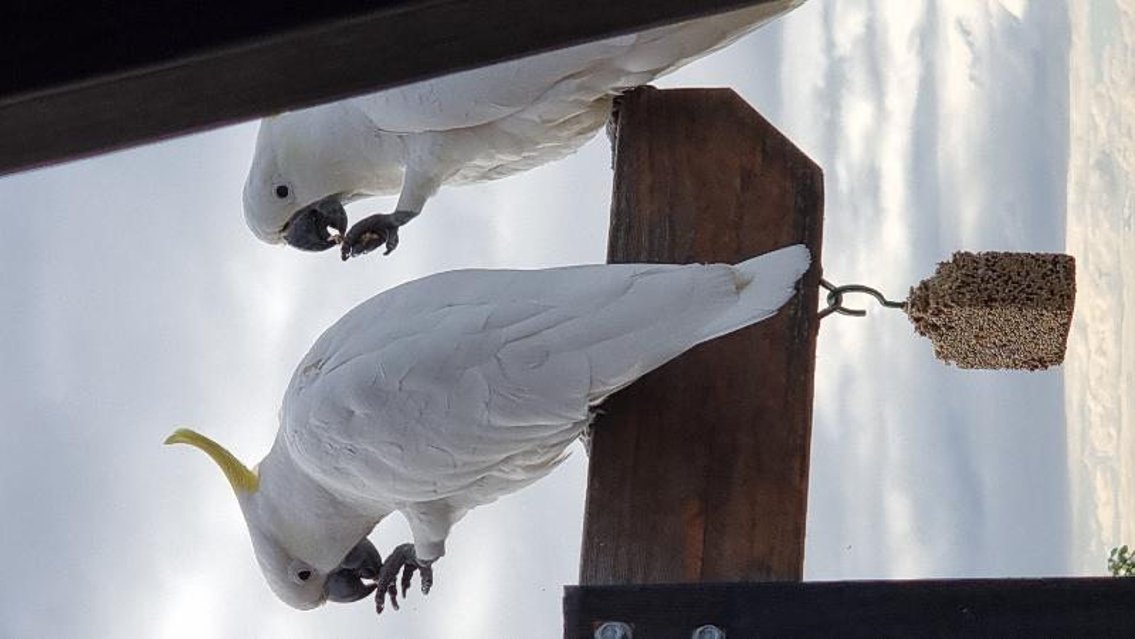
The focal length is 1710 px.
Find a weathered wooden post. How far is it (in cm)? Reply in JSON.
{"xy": [727, 391], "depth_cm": 116.0}
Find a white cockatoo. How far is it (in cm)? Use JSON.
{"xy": [461, 403], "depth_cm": 118.9}
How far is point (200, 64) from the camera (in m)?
0.66
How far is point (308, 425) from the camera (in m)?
1.27
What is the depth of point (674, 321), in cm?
113.9
